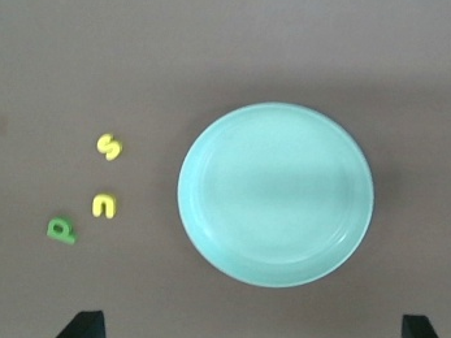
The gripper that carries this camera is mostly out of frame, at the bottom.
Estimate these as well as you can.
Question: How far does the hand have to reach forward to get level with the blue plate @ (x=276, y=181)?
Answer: Roughly 36.6 cm

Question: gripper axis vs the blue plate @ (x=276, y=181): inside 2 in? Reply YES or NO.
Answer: YES

